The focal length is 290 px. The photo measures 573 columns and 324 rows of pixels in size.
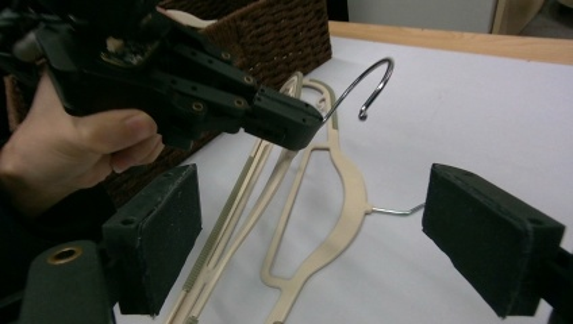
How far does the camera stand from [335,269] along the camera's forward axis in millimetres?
215

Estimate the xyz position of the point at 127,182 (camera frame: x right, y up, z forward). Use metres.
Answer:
(-0.173, -0.023, 0.319)

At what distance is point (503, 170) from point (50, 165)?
0.32m

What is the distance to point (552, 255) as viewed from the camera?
0.207 feet

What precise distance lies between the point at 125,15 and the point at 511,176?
0.28m

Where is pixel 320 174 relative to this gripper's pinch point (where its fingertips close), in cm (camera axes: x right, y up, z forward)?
(2.5, -0.6, 17.3)

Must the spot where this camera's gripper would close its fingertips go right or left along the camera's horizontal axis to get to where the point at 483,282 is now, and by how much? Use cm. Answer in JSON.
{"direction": "right", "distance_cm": 4.1}

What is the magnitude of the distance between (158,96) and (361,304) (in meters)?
0.18

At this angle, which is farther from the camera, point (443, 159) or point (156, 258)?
point (443, 159)

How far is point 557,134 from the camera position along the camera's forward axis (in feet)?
0.81

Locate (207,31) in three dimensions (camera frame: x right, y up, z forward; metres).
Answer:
(-0.084, 0.139, 0.312)

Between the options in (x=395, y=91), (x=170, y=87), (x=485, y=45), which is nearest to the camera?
(x=170, y=87)

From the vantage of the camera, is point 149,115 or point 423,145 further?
point 423,145

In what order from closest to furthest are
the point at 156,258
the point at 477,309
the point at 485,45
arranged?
the point at 156,258 → the point at 477,309 → the point at 485,45

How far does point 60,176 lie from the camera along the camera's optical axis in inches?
7.04

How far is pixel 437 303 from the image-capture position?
18.3cm

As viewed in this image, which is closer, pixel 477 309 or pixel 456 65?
pixel 477 309

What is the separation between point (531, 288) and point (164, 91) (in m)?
0.15

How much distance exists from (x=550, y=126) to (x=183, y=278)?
0.34 m

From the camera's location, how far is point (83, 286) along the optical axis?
0.05 meters

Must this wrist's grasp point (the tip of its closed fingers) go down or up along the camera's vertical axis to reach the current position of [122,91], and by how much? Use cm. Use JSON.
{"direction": "up", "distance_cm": 4.0}

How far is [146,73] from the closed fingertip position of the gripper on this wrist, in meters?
0.10

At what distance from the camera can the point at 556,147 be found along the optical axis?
23.8cm

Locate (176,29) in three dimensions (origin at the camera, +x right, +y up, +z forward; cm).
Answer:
(-6.1, 7.4, 16.3)

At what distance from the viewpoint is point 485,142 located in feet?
0.85

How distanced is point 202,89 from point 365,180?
17.2cm

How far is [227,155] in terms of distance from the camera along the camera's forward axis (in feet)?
1.13
